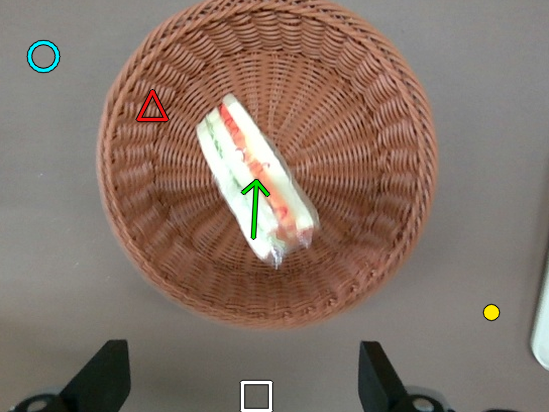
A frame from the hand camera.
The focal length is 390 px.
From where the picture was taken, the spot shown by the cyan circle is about 37.4 cm away.
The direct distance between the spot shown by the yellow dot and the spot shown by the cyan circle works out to 52.7 cm.
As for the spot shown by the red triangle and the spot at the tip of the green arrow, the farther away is the spot shown by the red triangle.
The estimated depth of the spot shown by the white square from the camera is 45.0 cm.
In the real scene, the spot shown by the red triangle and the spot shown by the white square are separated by 33.9 cm, point to point.
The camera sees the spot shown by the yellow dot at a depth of 42.2 cm.
